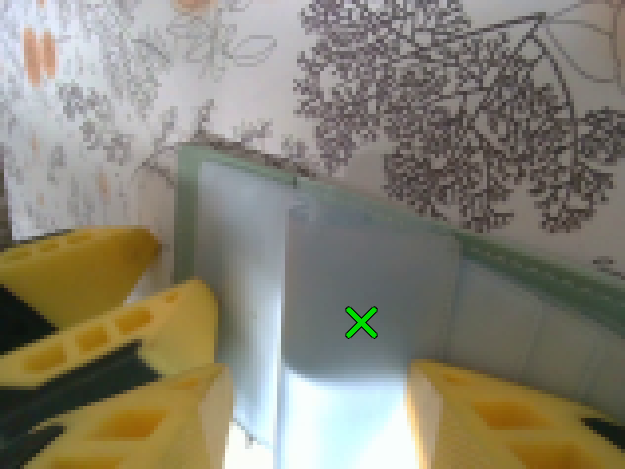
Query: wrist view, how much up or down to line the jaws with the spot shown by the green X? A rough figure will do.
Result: Up: 1 centimetre
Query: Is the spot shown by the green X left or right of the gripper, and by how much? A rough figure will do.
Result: Right: 1 centimetre
